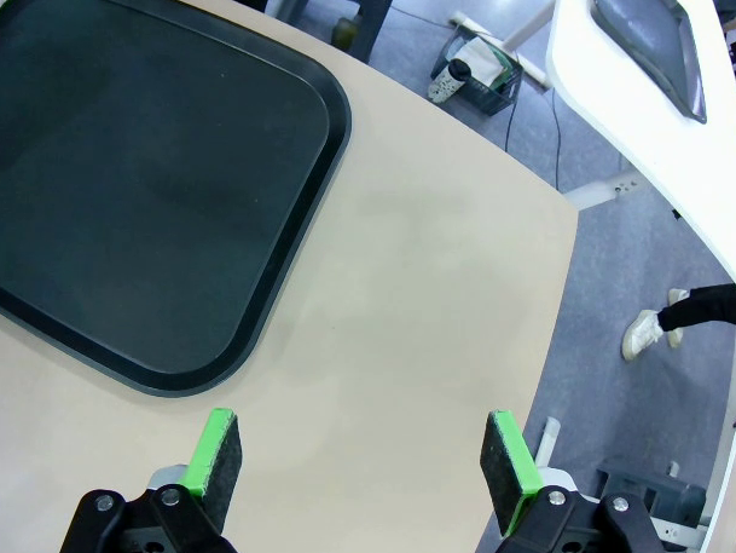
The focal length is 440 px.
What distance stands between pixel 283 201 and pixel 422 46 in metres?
1.416

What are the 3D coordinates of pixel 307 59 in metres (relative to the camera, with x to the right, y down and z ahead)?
(-0.047, -0.169, 0.310)

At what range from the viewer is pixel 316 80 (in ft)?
1.042

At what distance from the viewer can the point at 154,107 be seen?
274 mm

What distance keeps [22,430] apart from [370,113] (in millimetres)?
354

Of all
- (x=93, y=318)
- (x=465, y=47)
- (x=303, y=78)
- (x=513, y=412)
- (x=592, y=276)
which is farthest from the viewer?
(x=592, y=276)

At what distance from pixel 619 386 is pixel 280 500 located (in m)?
1.703

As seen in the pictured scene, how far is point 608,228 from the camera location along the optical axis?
1.641m

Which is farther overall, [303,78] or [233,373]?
[303,78]

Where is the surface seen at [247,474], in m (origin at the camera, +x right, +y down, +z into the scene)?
(-0.082, 0.134, 0.267)

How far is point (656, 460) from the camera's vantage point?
1595mm

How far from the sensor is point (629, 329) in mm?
1576

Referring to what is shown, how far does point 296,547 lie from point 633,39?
2.407 ft

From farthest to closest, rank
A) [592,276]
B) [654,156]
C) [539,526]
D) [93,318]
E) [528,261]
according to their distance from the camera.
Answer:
[592,276], [654,156], [528,261], [93,318], [539,526]

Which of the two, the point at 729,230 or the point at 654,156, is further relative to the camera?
the point at 729,230

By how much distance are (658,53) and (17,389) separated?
865 mm

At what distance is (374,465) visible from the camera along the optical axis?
298 millimetres

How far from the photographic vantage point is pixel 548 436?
1356 millimetres

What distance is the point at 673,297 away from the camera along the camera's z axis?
68.57 inches

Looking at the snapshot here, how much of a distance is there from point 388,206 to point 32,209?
26.5 cm

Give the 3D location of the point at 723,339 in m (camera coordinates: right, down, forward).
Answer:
(2.106, 0.350, 1.945)

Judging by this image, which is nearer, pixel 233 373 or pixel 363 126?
pixel 233 373

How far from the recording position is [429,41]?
145.9 cm
